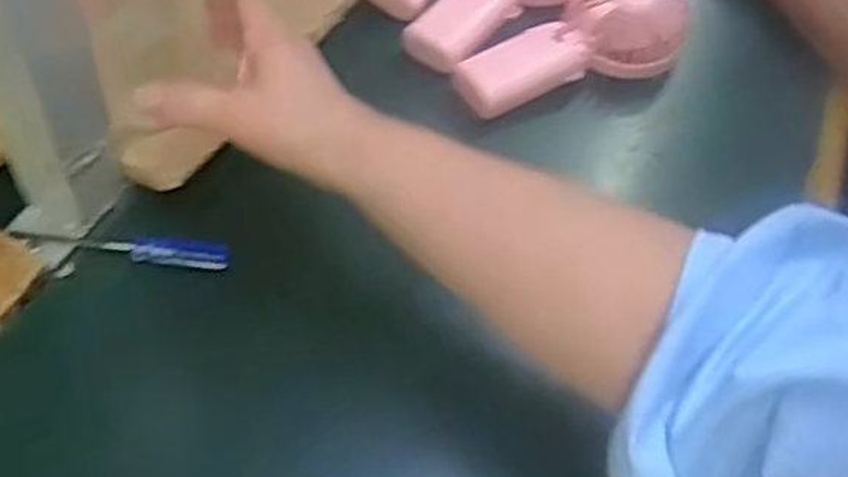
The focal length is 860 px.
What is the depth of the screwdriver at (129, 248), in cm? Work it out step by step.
Opposite edges: (13, 236), (230, 259)
Physical size across the line of sight ≈ 12.2 cm
Size in pixels = √((230 − 13)² + (259 − 236)²) = 218 px
Distance = focal length × physical size / size in pixels = 860 × 12.2 / 218 = 48.1 cm
